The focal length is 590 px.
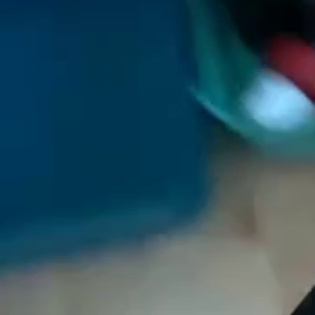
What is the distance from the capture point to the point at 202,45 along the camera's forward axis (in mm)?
241

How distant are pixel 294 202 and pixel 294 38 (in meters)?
0.070

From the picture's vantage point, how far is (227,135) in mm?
274

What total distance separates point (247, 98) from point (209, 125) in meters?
0.041

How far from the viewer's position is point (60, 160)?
0.294m

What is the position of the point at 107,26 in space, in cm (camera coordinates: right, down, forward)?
(-2.2, -6.5, 31.5)

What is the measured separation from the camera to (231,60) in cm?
25.1

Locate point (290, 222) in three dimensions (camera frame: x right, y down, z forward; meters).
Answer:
(0.058, 0.028, 0.250)

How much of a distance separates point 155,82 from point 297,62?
81 millimetres

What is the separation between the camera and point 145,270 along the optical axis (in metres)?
0.262

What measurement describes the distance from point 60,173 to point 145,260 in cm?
6.0

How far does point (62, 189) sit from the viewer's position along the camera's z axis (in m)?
0.288

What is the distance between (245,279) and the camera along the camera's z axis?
247 millimetres

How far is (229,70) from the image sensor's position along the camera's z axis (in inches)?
9.71

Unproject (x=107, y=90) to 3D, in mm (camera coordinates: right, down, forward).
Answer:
(-22, -31, 301)

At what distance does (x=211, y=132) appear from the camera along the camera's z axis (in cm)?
27.8
